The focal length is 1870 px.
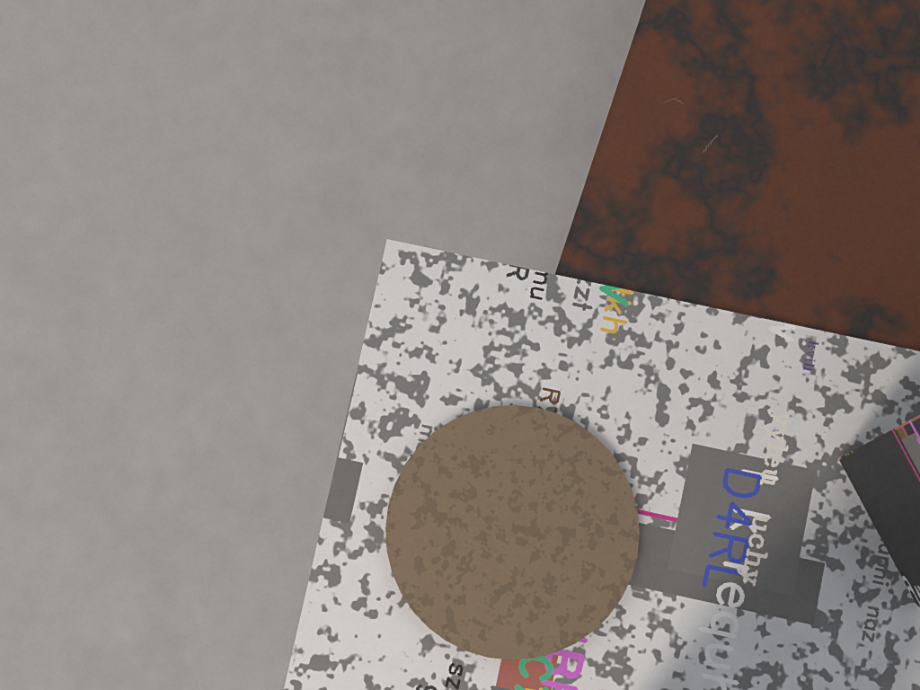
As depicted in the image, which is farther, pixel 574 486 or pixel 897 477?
pixel 574 486

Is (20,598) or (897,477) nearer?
(897,477)

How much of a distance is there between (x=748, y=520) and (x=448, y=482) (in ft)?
0.343

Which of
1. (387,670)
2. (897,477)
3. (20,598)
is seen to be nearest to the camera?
(897,477)

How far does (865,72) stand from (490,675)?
253mm

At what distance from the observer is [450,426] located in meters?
0.649

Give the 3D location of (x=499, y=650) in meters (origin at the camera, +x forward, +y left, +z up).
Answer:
(0.637, -0.013, -0.104)

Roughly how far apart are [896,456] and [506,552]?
142 mm

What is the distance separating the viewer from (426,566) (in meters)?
0.642

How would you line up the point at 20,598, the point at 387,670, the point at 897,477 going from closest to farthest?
the point at 897,477
the point at 387,670
the point at 20,598

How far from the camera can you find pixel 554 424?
0.648 metres

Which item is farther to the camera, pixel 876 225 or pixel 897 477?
pixel 876 225

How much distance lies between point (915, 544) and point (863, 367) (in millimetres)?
78

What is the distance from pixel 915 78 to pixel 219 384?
2.542 feet

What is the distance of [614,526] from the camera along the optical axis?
643 millimetres

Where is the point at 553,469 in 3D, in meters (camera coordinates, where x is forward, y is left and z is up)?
(0.646, -0.032, -0.043)

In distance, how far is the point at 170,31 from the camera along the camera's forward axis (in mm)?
1401

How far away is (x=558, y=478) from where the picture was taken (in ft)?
2.118

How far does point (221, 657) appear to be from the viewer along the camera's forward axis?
1327mm

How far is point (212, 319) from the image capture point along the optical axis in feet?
4.481

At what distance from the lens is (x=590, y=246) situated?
665 mm

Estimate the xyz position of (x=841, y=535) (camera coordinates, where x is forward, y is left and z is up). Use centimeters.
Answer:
(64.5, -13.2, -6.6)

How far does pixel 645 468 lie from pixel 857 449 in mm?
75
